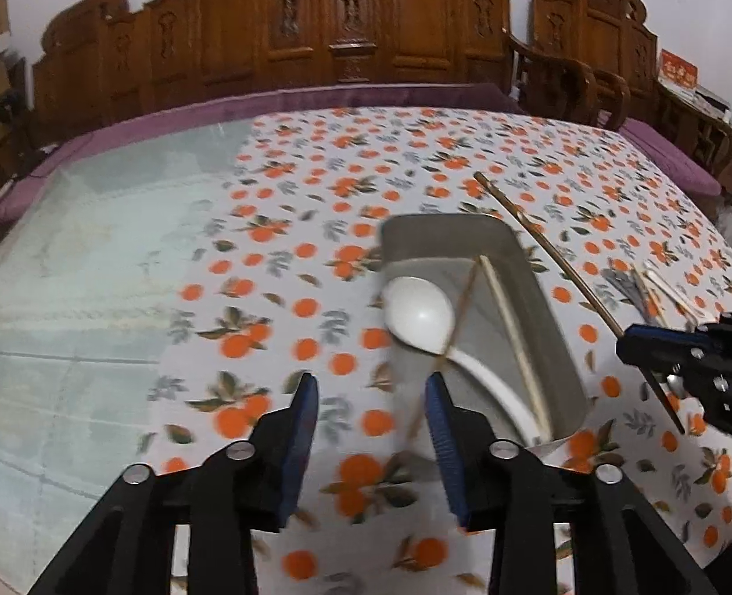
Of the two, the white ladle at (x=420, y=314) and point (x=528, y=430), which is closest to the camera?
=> The closer one is point (x=528, y=430).
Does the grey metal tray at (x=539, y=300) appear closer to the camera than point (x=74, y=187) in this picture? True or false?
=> True.
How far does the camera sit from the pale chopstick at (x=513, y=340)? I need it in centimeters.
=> It's roughly 27.7 cm from the lens.
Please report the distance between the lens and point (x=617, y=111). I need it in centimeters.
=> 68.4 cm.
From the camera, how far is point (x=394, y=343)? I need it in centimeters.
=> Point (x=394, y=343) sits about 27.8 cm away.
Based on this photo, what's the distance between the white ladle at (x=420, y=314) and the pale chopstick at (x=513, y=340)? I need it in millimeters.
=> approx 83 mm
